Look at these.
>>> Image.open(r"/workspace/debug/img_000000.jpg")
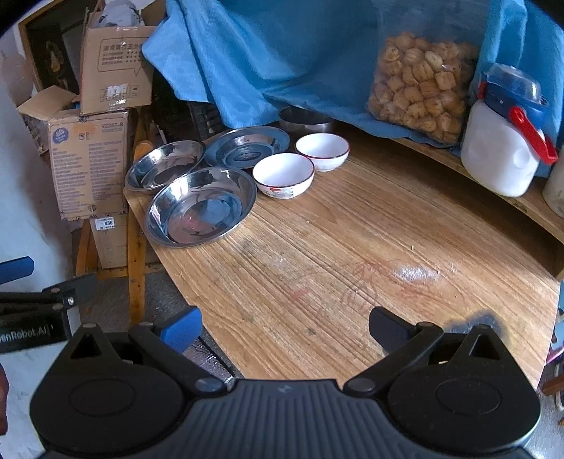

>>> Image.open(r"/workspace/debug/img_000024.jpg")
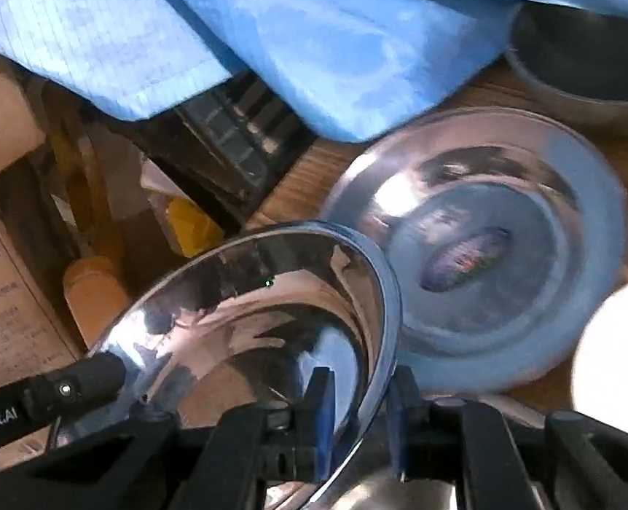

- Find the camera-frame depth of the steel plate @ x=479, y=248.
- 259 millimeters
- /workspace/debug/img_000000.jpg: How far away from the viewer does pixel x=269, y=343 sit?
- 241 millimeters
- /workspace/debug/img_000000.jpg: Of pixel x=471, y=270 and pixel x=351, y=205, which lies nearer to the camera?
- pixel x=471, y=270
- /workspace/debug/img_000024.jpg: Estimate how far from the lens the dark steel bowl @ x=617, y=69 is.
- 242 millimeters
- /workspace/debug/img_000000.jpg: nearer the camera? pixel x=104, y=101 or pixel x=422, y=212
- pixel x=422, y=212
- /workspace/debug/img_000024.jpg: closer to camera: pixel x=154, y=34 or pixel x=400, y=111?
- pixel x=154, y=34
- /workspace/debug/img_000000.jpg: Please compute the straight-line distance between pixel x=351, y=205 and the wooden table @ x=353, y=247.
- 75 millimeters
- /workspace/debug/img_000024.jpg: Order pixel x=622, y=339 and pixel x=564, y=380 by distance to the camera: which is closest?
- pixel x=622, y=339
